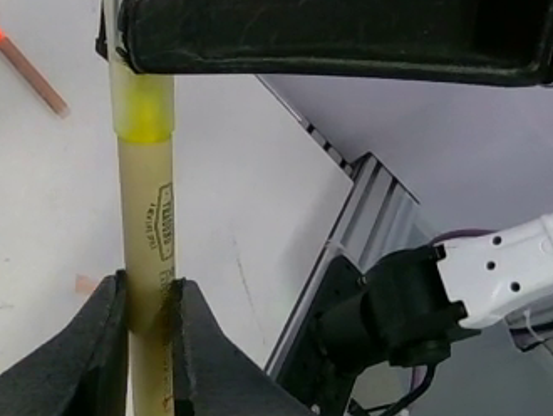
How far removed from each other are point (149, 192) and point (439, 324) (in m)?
0.42

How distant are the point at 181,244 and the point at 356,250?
0.23 m

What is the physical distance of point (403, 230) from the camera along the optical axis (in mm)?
808

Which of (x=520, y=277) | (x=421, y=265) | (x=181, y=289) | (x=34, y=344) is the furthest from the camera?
(x=421, y=265)

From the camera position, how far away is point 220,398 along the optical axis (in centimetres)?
8.2

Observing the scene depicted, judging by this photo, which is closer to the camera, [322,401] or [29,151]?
[29,151]

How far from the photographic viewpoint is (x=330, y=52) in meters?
0.13

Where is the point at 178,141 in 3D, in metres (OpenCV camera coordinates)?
(-0.094, -0.063, 0.619)

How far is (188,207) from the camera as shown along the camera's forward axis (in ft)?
1.93

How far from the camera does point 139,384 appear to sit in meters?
0.15

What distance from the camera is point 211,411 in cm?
7.7

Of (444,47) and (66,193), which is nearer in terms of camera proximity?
(444,47)

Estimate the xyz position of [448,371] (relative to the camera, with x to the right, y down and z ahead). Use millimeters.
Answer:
(185, 179, 750)

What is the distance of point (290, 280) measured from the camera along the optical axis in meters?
0.64

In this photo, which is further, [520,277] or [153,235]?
[520,277]

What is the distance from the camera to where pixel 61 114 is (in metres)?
0.53

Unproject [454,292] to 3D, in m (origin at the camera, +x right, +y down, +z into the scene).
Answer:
(0.130, 0.063, 0.510)

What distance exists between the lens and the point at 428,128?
2.602 ft

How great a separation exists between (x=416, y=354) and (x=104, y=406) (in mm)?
464

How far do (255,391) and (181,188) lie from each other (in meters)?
0.52

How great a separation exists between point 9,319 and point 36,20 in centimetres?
28.1

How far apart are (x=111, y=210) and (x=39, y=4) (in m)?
0.21

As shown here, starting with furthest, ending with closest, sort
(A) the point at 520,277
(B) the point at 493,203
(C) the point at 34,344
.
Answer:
1. (B) the point at 493,203
2. (A) the point at 520,277
3. (C) the point at 34,344
